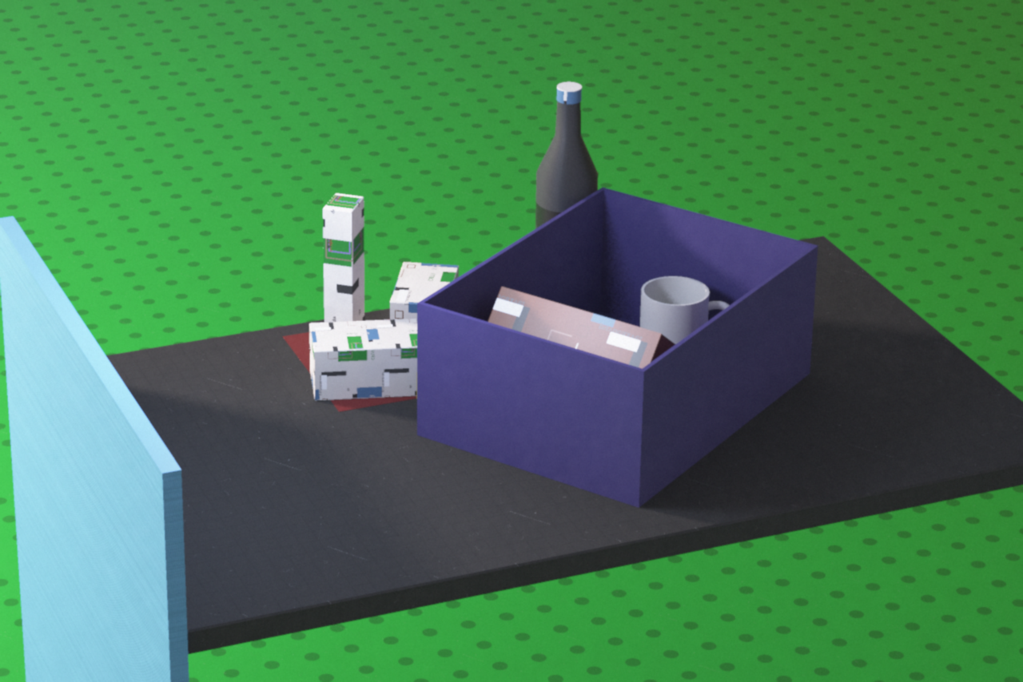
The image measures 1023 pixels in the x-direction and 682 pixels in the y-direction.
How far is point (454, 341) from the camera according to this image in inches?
139.77

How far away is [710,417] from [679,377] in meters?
0.113

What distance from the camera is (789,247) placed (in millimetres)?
3733

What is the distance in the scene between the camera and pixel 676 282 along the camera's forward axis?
3.800m

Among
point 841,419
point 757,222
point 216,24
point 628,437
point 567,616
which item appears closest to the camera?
point 628,437

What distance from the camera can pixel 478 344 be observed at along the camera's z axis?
353.2 cm

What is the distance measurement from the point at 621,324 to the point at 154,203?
7.865 ft

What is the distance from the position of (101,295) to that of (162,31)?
1.284m

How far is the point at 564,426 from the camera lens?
3.507m

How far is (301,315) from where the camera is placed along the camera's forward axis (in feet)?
17.719

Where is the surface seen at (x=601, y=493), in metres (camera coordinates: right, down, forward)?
(0.101, 0.171, 3.513)

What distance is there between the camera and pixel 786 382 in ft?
12.267

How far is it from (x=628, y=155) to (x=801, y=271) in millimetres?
2377

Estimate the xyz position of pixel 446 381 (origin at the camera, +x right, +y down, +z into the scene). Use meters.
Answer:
(-0.074, 0.046, 3.579)

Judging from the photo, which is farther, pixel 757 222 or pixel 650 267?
pixel 757 222

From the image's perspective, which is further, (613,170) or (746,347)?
(613,170)

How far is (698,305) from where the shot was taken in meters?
3.737
